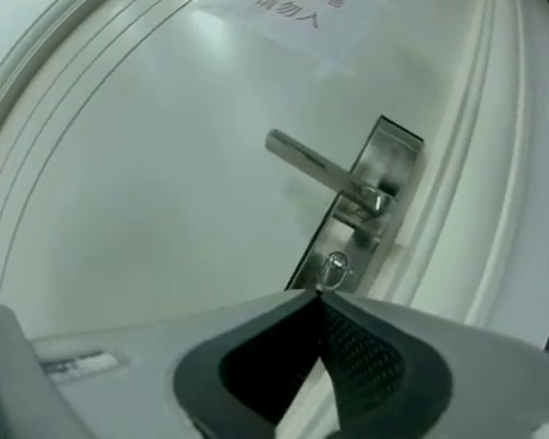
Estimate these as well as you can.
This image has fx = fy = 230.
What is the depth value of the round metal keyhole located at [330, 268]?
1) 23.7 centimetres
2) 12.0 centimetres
1
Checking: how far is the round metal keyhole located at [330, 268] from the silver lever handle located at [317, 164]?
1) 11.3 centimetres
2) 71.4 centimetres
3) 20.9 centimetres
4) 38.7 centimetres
1
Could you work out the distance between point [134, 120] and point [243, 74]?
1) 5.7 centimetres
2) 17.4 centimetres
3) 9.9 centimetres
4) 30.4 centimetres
2
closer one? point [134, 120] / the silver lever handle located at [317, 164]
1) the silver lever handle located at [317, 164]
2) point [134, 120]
1
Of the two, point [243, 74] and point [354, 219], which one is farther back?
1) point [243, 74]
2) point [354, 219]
1
